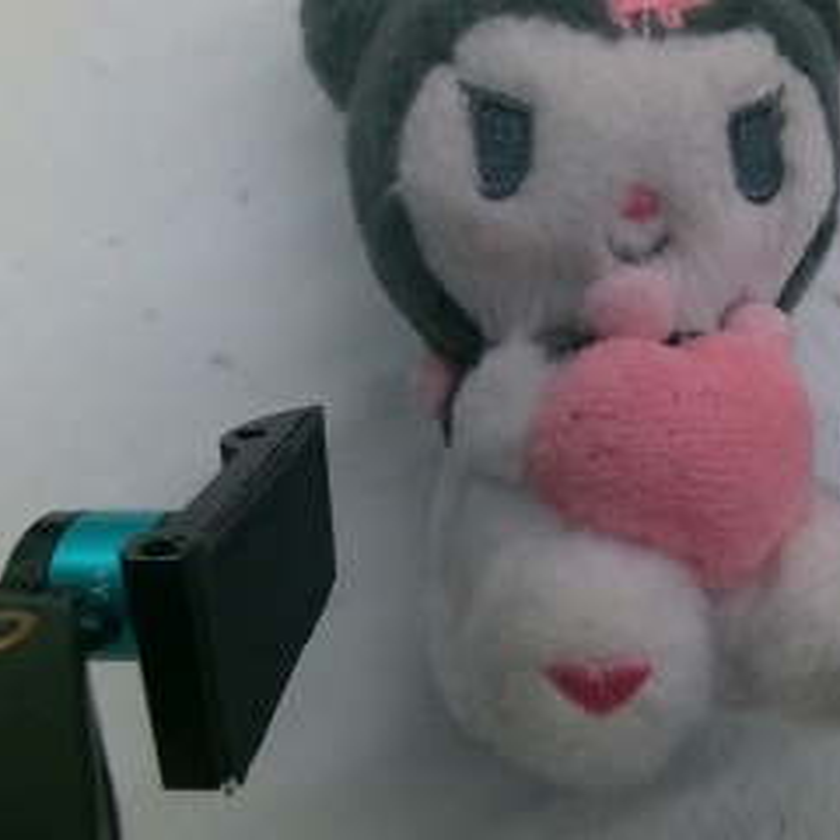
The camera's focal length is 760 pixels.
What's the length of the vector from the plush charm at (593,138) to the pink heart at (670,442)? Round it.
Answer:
3 centimetres
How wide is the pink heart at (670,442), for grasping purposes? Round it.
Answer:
3 centimetres
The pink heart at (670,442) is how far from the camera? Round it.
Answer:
7 centimetres
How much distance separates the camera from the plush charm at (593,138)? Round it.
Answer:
8 centimetres
